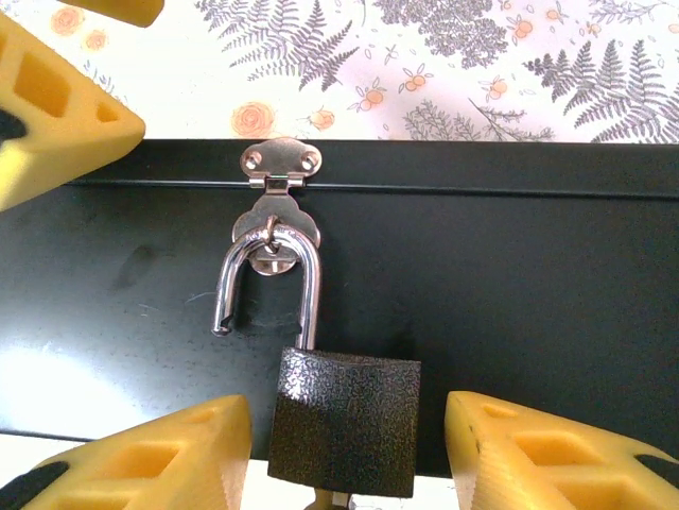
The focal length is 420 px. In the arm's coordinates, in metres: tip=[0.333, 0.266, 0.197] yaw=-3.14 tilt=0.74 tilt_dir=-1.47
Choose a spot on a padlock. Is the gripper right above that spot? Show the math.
Padlock: at (342, 409)
Going straight down, the gripper lands at: (347, 412)
Offset right in the image ≈ 0.000 m
Offset up in the image ≈ 0.002 m
Image right, in the arm's axes = (cos(yaw), sin(yaw)) = (cos(-3.14), sin(-3.14)) = (-1.000, -0.002)
Image up, in the arm's axes = (-sin(yaw), cos(yaw)) = (0.002, -1.000)
Move = offset right × image right + offset up × image up = 0.000 × (-1.000, -0.002) + 0.002 × (0.002, -1.000) = (0.000, -0.002) m
Goal = tip + move = (0.333, 0.266) + (0.000, -0.002) = (0.333, 0.264) m
Length of the move = √(0.000² + (-0.002)²) = 0.002 m
Lined up (within 0.02 m)? 0.002 < 0.02, so yes
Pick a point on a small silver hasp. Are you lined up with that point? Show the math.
Small silver hasp: at (279, 162)
Going straight down, the gripper lands at: (347, 412)
Offset right in the image ≈ -0.018 m
Offset up in the image ≈ 0.064 m
Image right, in the arm's axes = (cos(yaw), sin(yaw)) = (cos(-3.14), sin(-3.14)) = (-1.000, -0.002)
Image up, in the arm's axes = (-sin(yaw), cos(yaw)) = (0.002, -1.000)
Move = offset right × image right + offset up × image up = -0.018 × (-1.000, -0.002) + 0.064 × (0.002, -1.000) = (0.018, -0.064) m
Goal = tip + move = (0.333, 0.266) + (0.018, -0.064) = (0.351, 0.202) m
Length of the move = √(0.018² + (-0.064)²) = 0.066 m
Lined up (within 0.02 m)? 0.066 ≥ 0.02, so no
